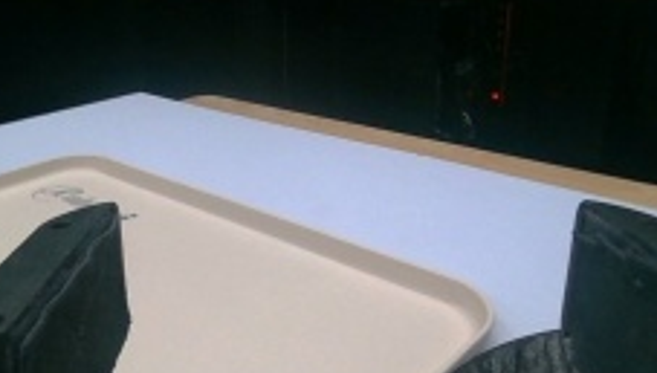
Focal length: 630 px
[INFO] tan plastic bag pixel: Not in this picture.
[INFO] tray in frame: Yes.
[INFO] camera depth of the surface at (328, 41): 164 cm.
